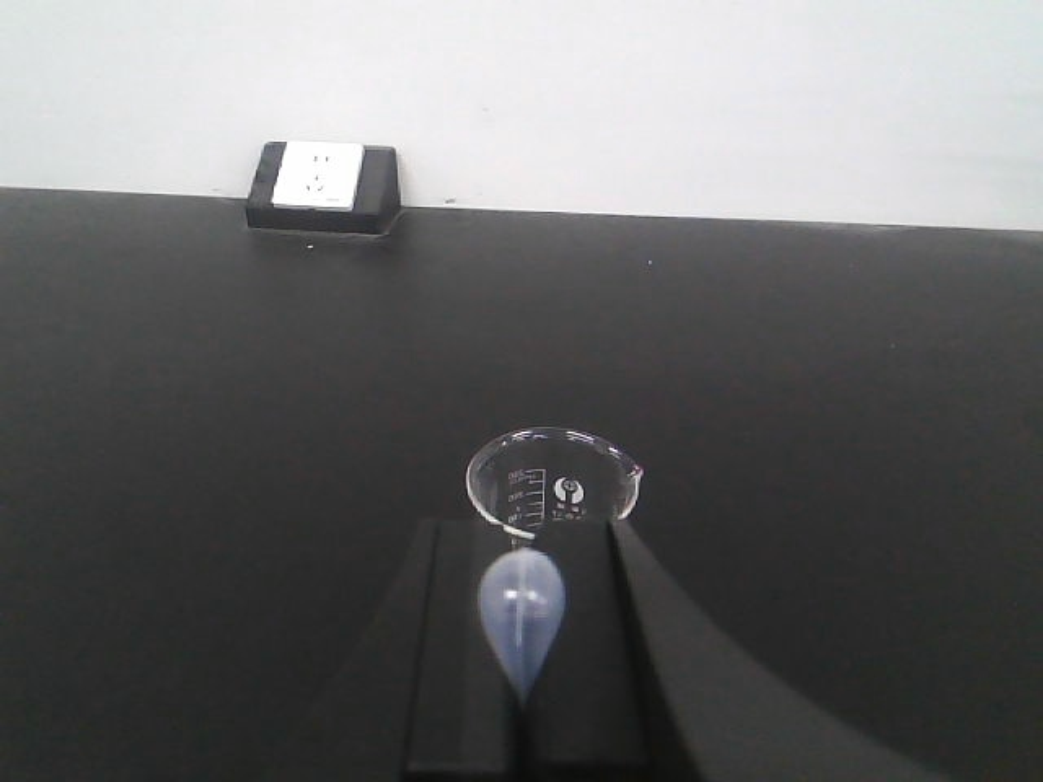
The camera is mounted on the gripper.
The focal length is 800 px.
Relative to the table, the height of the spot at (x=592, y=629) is 24 cm.
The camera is 31 cm above the table.
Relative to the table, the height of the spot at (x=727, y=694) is 25 cm.
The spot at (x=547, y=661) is 24 cm above the table.
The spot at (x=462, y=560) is 24 cm above the table.
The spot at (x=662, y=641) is 24 cm above the table.
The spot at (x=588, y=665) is 24 cm above the table.
